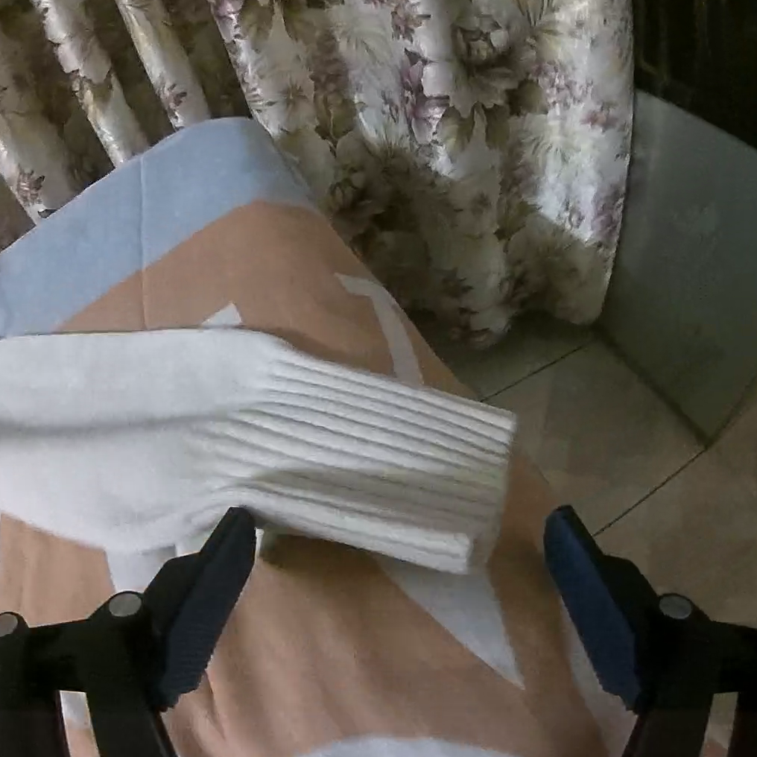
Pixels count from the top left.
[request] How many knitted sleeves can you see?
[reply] One
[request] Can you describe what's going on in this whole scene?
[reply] A white knitted sleeve with a ribbed end lies across a surface covered in brown, blue and white fabric, with two dark gripper fingers open in front of it. Behind it hangs a shiny floral curtain, and a tiled floor shows on the right.
[request] What is the longest measurement of the ribbed cuff located at (395,463)? Measure in millimeters. Roughly is fine. Tell me briefly.
[reply] Roughly 82 mm at its longest.
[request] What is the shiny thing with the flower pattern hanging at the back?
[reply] A curtain
